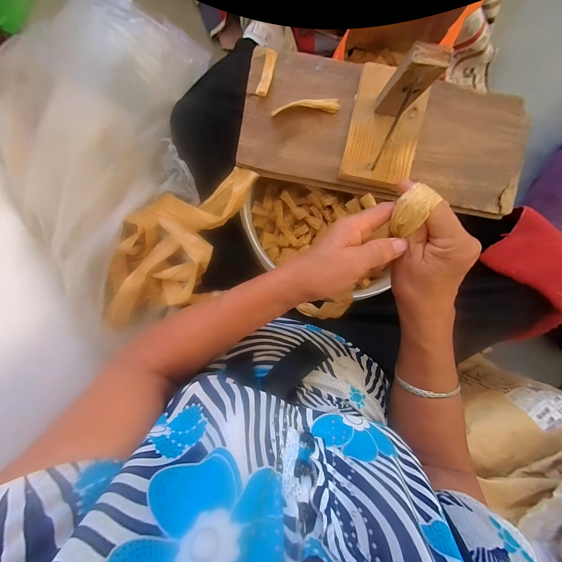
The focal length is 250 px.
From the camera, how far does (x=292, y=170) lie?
0.35 metres

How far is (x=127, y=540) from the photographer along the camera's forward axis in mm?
123

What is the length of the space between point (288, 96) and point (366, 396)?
0.39m

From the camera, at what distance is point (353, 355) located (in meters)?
0.31

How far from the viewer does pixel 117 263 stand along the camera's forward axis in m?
0.41

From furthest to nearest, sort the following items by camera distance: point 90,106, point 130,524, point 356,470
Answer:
point 90,106, point 356,470, point 130,524

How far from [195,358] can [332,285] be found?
16.2 centimetres

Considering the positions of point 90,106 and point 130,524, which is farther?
point 90,106

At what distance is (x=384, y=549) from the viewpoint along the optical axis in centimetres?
15.2

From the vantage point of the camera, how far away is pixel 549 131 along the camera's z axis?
65.2cm

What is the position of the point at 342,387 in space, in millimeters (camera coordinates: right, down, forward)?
(68, 117, 275)

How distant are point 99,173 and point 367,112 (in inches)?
14.51

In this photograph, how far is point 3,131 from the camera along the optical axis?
390mm

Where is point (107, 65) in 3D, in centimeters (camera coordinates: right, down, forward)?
(-23.0, -28.5, 33.2)

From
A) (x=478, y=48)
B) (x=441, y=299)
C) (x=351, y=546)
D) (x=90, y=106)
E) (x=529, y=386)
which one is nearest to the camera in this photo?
(x=351, y=546)

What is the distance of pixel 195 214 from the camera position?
35.3cm

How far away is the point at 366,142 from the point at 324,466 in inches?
13.97

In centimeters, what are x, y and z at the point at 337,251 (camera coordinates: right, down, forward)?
(5.0, -2.6, 22.3)

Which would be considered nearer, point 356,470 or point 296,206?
point 356,470

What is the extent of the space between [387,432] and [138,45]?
0.56 meters

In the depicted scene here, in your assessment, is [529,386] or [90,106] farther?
[529,386]

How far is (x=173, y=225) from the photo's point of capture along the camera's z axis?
0.37 metres

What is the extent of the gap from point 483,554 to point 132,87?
1.982 ft
